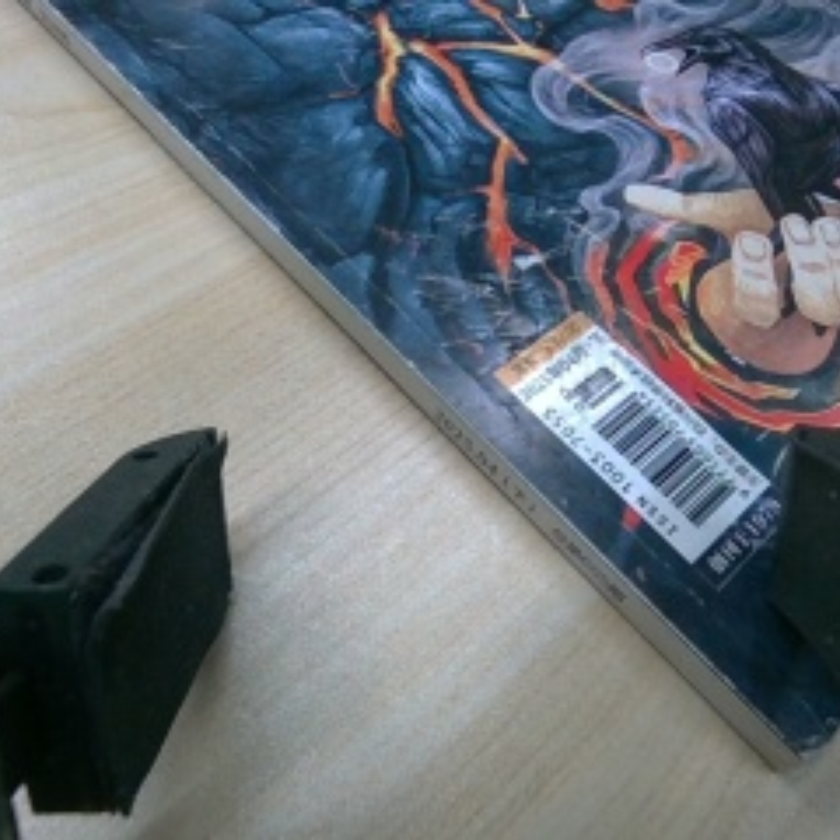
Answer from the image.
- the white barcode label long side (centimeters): 4.0
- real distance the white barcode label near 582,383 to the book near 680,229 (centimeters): 4.0
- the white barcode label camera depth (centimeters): 11.7
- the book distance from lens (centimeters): 13.6
